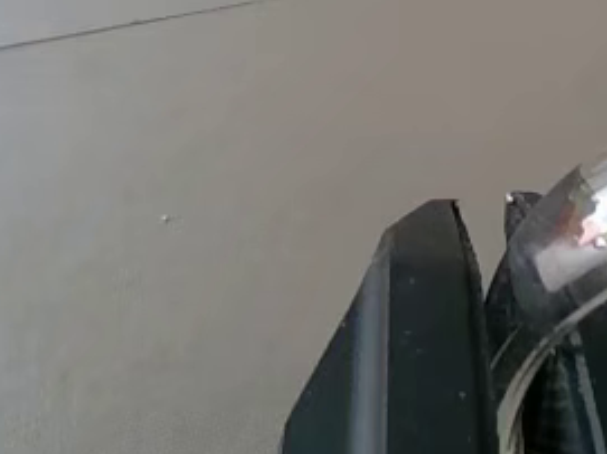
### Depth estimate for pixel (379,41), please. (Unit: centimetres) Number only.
21.1

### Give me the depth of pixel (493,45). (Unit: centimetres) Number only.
21.1

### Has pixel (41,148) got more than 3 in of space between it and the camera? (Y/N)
Y

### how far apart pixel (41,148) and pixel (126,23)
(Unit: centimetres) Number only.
4.5

